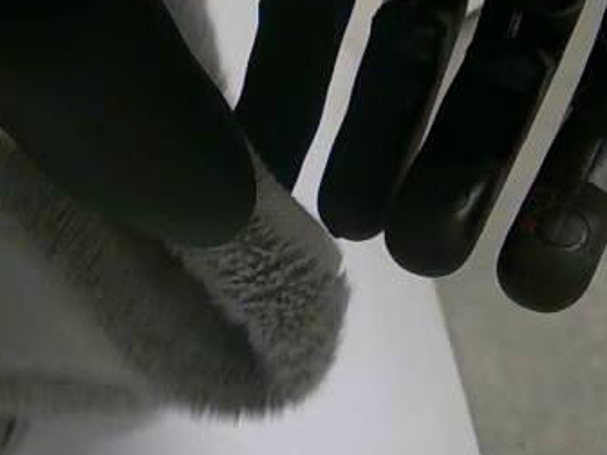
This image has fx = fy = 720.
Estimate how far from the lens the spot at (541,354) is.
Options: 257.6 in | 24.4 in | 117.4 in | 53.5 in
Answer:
24.4 in
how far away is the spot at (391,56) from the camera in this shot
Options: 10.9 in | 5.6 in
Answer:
5.6 in
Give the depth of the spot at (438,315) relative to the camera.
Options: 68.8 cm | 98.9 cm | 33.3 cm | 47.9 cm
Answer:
68.8 cm
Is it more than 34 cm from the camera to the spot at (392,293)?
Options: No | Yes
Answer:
Yes
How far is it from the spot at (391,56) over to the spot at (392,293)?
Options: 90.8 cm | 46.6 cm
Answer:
46.6 cm
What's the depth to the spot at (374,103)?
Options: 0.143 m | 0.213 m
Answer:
0.143 m
